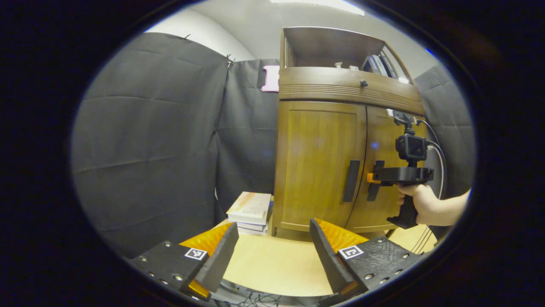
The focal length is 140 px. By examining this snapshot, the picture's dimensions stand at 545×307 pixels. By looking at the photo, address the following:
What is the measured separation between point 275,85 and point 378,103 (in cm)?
97.6

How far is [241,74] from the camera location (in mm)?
1147

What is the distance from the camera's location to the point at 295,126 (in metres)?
0.47

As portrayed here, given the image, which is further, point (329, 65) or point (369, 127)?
point (329, 65)

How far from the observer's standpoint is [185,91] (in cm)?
77.1

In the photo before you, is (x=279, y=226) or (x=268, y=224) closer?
(x=279, y=226)

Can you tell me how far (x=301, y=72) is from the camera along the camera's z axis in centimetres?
45.0

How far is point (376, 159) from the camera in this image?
39.0cm

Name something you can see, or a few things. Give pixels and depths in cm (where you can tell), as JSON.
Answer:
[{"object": "pale wooden tabletop", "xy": [277, 265]}, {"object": "brown wooden double-door shoe cabinet", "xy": [341, 162], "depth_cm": 43.8}]

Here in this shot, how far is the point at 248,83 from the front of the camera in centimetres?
114.1

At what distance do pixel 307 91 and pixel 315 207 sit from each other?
1.692ft

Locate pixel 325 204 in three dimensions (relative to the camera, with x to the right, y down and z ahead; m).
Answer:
(0.207, 0.221, 0.473)

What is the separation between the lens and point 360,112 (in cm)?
39.5

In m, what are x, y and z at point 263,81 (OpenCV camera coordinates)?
(-0.085, -0.804, 1.126)

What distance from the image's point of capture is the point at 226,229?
124 millimetres

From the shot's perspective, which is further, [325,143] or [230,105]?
[230,105]

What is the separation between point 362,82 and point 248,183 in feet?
3.82

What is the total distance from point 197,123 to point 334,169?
983 mm
